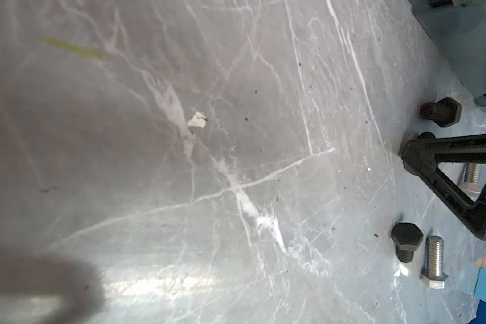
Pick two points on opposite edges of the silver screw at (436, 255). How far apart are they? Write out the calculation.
True size ≈ 5.3 cm
Edges: (432, 288), (439, 236)
Size in pixels = √((439 - 432)² + (288 - 236)²) = 52 px
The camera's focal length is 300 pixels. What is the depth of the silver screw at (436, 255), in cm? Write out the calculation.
Distance = focal length · true size / size in pixels = 300 · 5.3 / 52 = 30.6 cm
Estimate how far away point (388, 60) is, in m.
0.20
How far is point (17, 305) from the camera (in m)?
0.09
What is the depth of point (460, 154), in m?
0.22
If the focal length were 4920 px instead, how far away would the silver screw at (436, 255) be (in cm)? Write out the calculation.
Distance = focal length · true size / size in pixels = 4920 · 5.3 / 52 = 501.5 cm
